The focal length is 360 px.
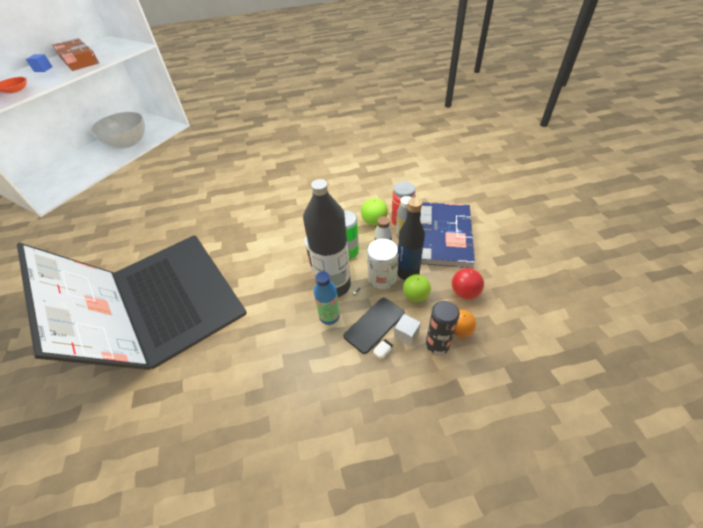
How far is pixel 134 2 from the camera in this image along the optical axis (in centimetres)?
120.7

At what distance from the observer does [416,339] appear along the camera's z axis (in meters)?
0.81

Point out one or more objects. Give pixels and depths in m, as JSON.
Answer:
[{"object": "cube", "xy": [407, 330], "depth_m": 0.783}, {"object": "bottle", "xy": [410, 241], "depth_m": 0.821}, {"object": "can", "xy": [382, 263], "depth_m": 0.834}]

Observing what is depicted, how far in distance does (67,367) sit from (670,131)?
1981mm

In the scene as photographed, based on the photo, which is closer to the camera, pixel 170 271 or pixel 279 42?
pixel 170 271

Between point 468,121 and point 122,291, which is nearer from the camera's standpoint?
point 122,291

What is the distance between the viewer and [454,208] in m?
1.06

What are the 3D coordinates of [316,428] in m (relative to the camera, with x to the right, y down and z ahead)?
(-0.067, 0.316, 0.701)

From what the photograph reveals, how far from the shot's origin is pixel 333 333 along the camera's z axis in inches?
32.95

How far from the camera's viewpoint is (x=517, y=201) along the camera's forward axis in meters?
1.10

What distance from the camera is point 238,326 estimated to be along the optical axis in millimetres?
862

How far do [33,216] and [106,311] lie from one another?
64.5 centimetres

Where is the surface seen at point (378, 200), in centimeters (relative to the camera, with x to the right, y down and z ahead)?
(7.6, -18.1, 103.1)

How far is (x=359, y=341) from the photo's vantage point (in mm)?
809

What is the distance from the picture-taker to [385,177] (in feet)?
4.00

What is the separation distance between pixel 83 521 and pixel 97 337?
32.1 centimetres

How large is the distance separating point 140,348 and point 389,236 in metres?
0.63

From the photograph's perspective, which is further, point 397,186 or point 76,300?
point 397,186
